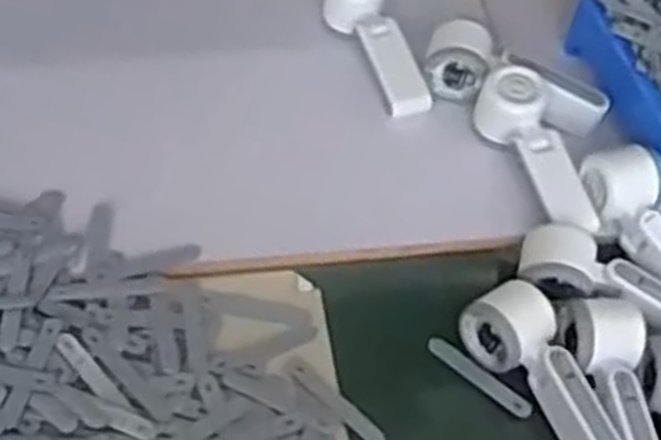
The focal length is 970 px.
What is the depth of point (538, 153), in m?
0.81
